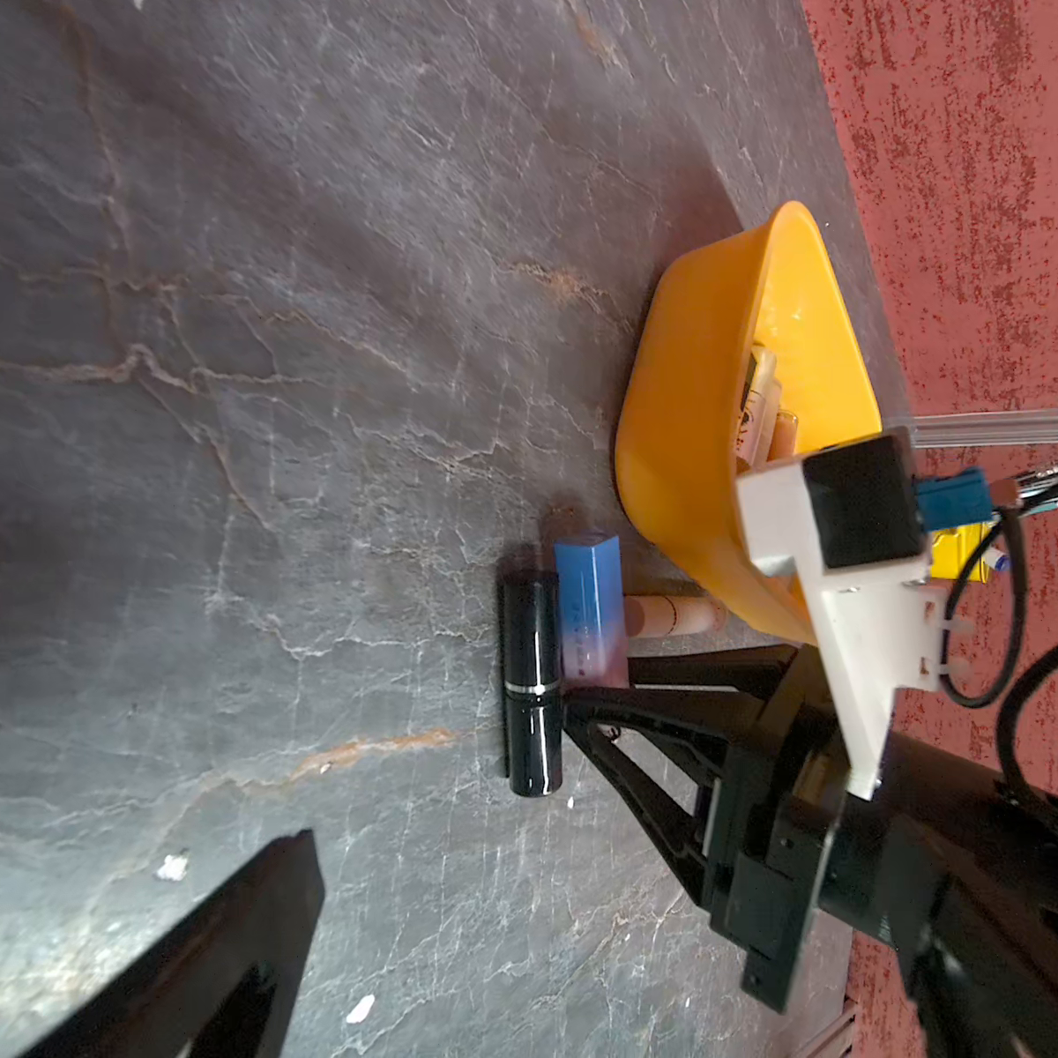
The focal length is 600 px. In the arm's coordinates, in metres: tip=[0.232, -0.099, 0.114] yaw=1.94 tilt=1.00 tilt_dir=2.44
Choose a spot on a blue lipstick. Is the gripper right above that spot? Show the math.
Blue lipstick: pixel (589, 604)
Where the gripper would land: (278, 715)
Offset right in the picture ≈ 0.103 m
Offset up in the picture ≈ 0.016 m
Picture right, in the arm's axes = (cos(yaw), sin(yaw)) = (cos(1.94), sin(1.94)) = (-0.361, 0.933)
Picture up, in the arm's axes = (-sin(yaw), cos(yaw)) = (-0.933, -0.361)
Move = offset right × picture right + offset up × picture up = 0.103 × (-0.361, 0.933) + 0.016 × (-0.933, -0.361) = (-0.052, 0.090) m
New position = tip + move = (0.232, -0.099) + (-0.052, 0.090) = (0.180, -0.009) m
Distance to move = √((-0.052)² + 0.090²) = 0.104 m
Lined up (within 0.02 m)? 0.104 ≥ 0.02, so no
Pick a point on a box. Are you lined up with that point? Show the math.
Box: pixel (688, 438)
Where the gripper would land: (278, 715)
Offset right in the picture ≈ 0.136 m
Offset up in the picture ≈ 0.075 m
Picture right, in the arm's axes = (cos(yaw), sin(yaw)) = (cos(1.94), sin(1.94)) = (-0.361, 0.933)
Picture up, in the arm's axes = (-sin(yaw), cos(yaw)) = (-0.933, -0.361)
Move = offset right × picture right + offset up × picture up = 0.136 × (-0.361, 0.933) + 0.075 × (-0.933, -0.361) = (-0.119, 0.100) m
New position = tip + move = (0.232, -0.099) + (-0.119, 0.100) = (0.113, 0.001) m
Distance to move = √((-0.119)² + 0.100²) = 0.155 m
Lined up (within 0.02 m)? 0.155 ≥ 0.02, so no
